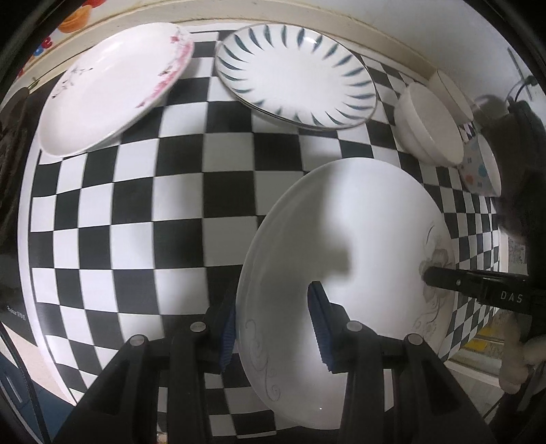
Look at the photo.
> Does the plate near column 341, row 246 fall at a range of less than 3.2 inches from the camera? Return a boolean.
False
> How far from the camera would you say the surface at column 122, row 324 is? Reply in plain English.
The estimated depth of the surface at column 122, row 324 from the camera is 4.3 inches.
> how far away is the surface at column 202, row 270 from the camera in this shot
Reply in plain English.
The distance between the lens and the surface at column 202, row 270 is 5.0 inches.
